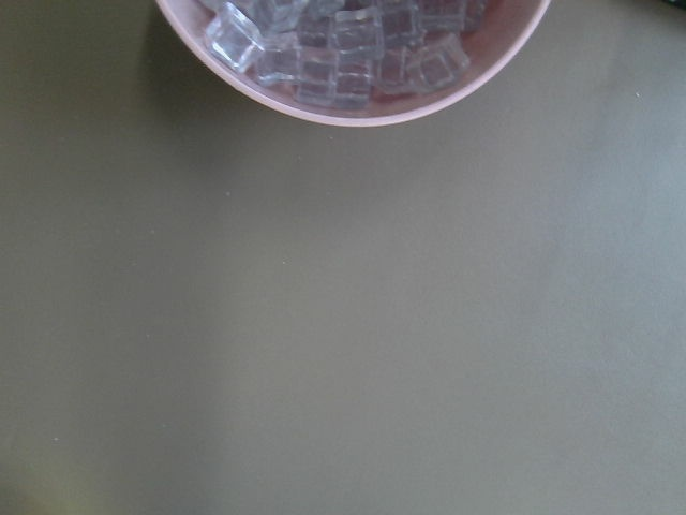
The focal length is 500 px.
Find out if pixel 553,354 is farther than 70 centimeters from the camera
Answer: no
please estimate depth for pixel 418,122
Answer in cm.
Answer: 32.6 centimeters
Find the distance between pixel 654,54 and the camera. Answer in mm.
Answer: 334 millimeters
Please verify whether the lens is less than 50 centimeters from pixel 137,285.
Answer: yes
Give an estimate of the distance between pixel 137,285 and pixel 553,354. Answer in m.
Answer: 0.292 meters
